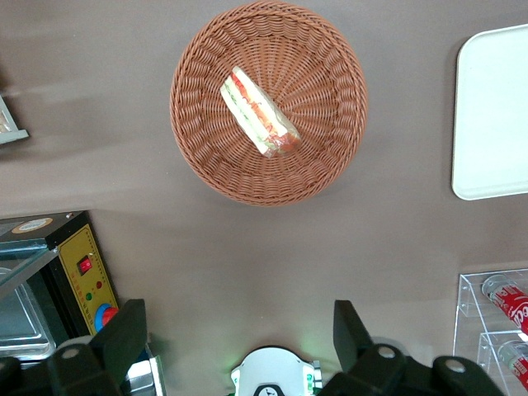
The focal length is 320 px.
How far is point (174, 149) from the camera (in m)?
0.56
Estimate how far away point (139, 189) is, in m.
0.59
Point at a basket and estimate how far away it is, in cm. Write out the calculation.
Pixel: (290, 51)
Edges: (170, 103), (366, 103)
Span in the image = 366 − 170 = 196 px
True span ≈ 28.9 cm
Distance = focal length × true span ÷ span in the image = 320 × 28.9 ÷ 196 = 47.2 cm
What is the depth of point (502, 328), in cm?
66.1
